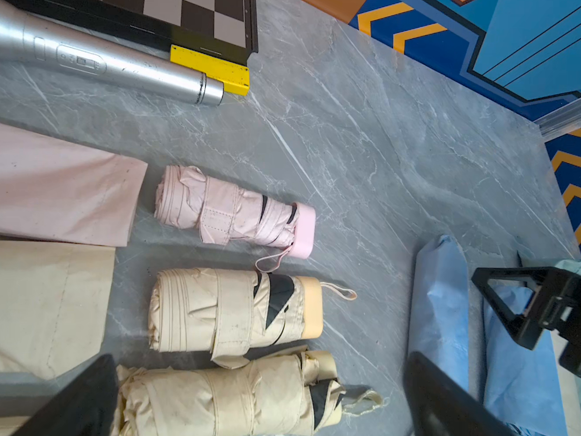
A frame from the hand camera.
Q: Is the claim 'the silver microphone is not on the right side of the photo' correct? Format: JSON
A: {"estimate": "yes"}
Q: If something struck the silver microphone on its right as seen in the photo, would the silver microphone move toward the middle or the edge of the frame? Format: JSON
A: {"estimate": "the edge"}
